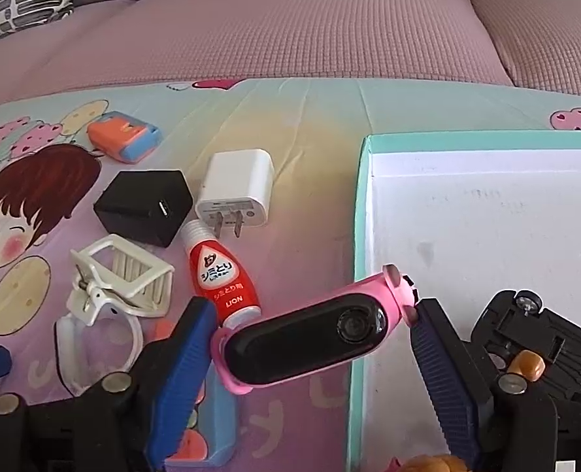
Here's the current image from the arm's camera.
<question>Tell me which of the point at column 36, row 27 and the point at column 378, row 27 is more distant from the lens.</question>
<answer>the point at column 36, row 27</answer>
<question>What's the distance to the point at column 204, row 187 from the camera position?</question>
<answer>about 235 millimetres</answer>
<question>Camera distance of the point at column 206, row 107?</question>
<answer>about 336 millimetres</answer>
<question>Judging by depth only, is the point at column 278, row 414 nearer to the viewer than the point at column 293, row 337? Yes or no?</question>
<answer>no</answer>
